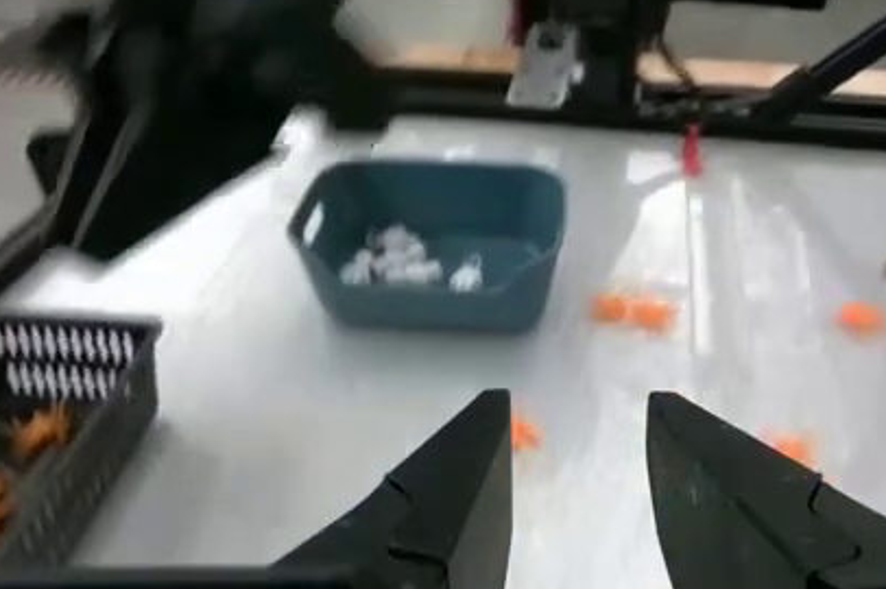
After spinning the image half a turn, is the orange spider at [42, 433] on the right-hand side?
yes
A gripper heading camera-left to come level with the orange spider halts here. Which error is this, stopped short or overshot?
stopped short
